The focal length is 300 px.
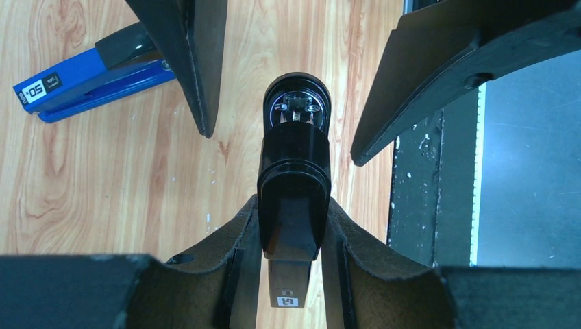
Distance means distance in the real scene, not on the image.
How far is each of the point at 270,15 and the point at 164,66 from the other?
0.133 metres

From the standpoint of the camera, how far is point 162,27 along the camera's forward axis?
3.74 inches

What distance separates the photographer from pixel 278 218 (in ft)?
0.368

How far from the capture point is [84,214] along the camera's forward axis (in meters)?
0.286

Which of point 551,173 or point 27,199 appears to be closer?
point 27,199

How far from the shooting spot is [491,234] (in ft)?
1.293

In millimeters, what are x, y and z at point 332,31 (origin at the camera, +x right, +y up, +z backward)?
(45, 164, -357)

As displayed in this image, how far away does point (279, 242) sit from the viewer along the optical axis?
12.2cm

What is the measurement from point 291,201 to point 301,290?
0.086m

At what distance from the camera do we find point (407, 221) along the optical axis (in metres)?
0.366

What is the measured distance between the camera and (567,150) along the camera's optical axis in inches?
17.03

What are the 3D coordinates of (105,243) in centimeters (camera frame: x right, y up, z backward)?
(-18.7, -7.5, -28.9)

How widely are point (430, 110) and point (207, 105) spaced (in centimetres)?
9.6

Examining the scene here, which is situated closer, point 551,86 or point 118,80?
point 118,80

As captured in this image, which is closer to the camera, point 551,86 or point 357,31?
point 357,31

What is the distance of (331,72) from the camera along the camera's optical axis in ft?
1.161

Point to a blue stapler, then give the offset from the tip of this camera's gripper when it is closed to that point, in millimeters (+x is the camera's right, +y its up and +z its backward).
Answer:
[90,82], offset (-177, 91, -104)

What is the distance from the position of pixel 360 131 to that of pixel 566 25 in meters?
0.096
